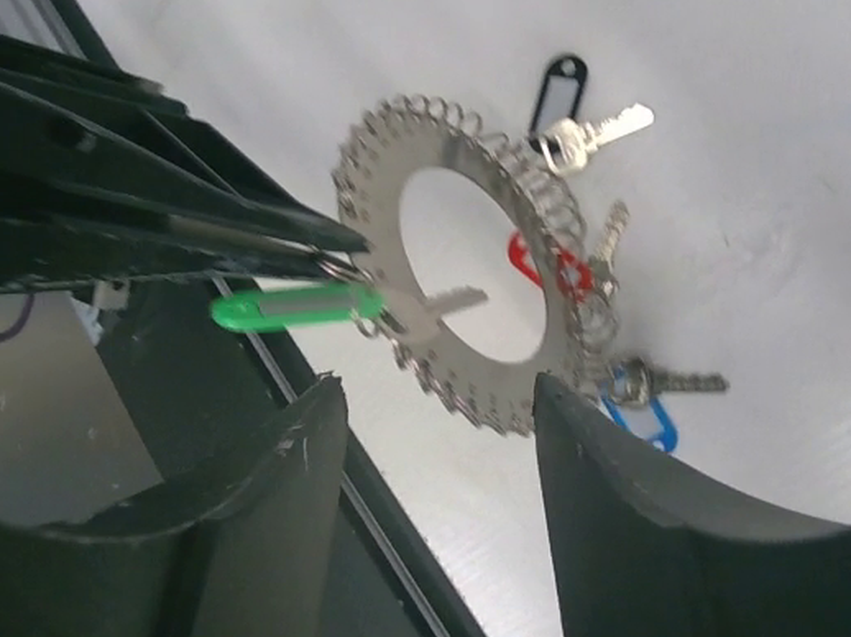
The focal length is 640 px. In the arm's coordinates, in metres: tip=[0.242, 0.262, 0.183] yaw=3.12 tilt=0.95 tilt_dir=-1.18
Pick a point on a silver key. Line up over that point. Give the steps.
Silver key: at (580, 142)
Spot straight below the gripper: (623, 338)
Gap right in the picture: about -0.020 m
Gap up in the picture: about 0.093 m
Picture right, in the arm's axes = (cos(yaw), sin(yaw)) = (cos(3.12), sin(3.12)) = (-1.000, 0.022)
Picture up, in the arm's axes = (-sin(yaw), cos(yaw)) = (-0.022, -1.000)
Move = gap right * picture right + gap up * picture up = -0.020 * (-1.000, 0.022) + 0.093 * (-0.022, -1.000) = (0.018, -0.093) m
New position = tip + move = (0.242, 0.262) + (0.018, -0.093) = (0.260, 0.169) m
Length of the move = sqrt(0.018^2 + (-0.093)^2) = 0.095 m
Lined up already (within 0.02 m)? 0.095 >= 0.02, so no
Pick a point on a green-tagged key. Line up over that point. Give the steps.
Green-tagged key: at (252, 311)
Spot straight below the gripper: (623, 338)
Gap right in the picture: about -0.054 m
Gap up in the picture: about 0.019 m
Picture right, in the arm's axes = (cos(yaw), sin(yaw)) = (cos(3.12), sin(3.12)) = (-1.000, 0.022)
Picture up, in the arm's axes = (-sin(yaw), cos(yaw)) = (-0.022, -1.000)
Move = gap right * picture right + gap up * picture up = -0.054 * (-1.000, 0.022) + 0.019 * (-0.022, -1.000) = (0.054, -0.020) m
New position = tip + move = (0.242, 0.262) + (0.054, -0.020) = (0.296, 0.242) m
Length of the move = sqrt(0.054^2 + (-0.020)^2) = 0.058 m
Lined up already (within 0.02 m)? 0.058 >= 0.02, so no
